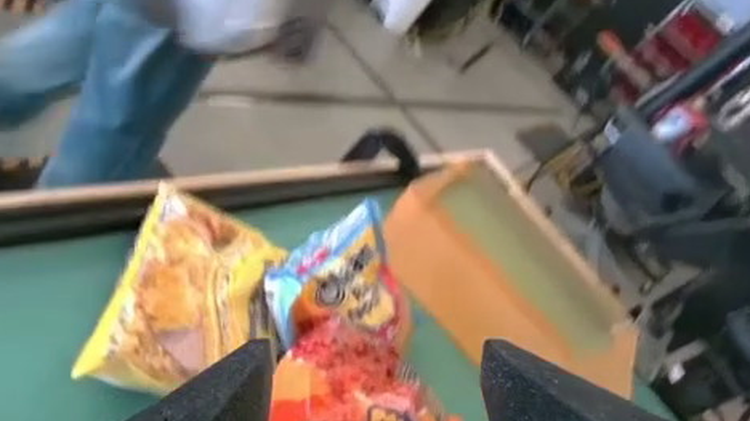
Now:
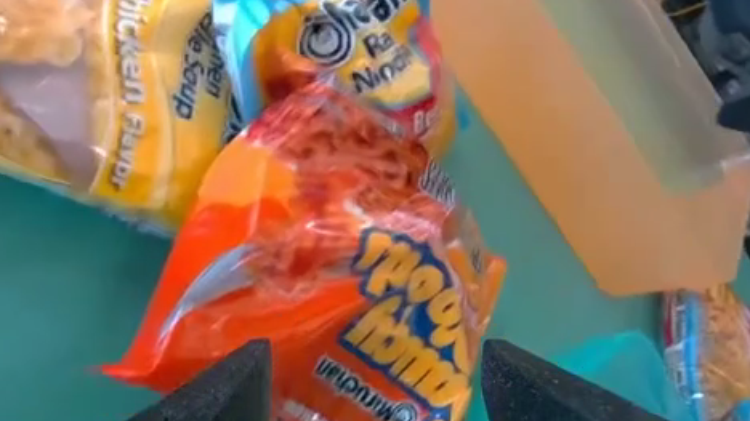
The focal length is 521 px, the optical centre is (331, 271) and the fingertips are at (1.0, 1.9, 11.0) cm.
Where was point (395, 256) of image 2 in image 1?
out of view
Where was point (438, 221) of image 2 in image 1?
[411, 397]
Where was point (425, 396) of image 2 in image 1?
out of view
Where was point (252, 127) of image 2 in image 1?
[294, 350]
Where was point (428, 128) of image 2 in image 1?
[396, 337]
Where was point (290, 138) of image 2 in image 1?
[321, 357]
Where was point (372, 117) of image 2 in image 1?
[364, 338]
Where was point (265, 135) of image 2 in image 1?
[304, 355]
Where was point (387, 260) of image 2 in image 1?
out of view
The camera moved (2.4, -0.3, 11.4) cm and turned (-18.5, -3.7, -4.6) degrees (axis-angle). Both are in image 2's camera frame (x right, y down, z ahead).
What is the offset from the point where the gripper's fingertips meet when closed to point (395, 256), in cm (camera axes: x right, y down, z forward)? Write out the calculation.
Same point in image 1: out of view, so can't triangulate
Estimated depth ≈ 16.2 cm
Right of the camera = (x - centre x) * depth / focal length = (395 - 331) * 16.2 / 521 = 2.0 cm
Down from the camera = (y - centre y) * depth / focal length = (256 - 271) * 16.2 / 521 = -0.5 cm
From the fingertips = (right, down, depth) - fingertips = (2.0, -0.5, 16.2) - (1.0, 1.9, 11.0) = (1.0, -2.4, 5.2) cm
Would the fingertips close on that exact spot? no
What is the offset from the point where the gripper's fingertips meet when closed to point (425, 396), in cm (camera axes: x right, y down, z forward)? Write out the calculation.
Same point in image 1: out of view, so can't triangulate
Estimated depth ≈ 17.8 cm
Right of the camera = (x - centre x) * depth / focal length = (425 - 331) * 17.8 / 521 = 3.2 cm
Down from the camera = (y - centre y) * depth / focal length = (396 - 271) * 17.8 / 521 = 4.3 cm
From the fingertips = (right, down, depth) - fingertips = (3.2, 4.3, 17.8) - (1.0, 1.9, 11.0) = (2.2, 2.4, 6.8) cm
Would the fingertips close on that exact spot? no
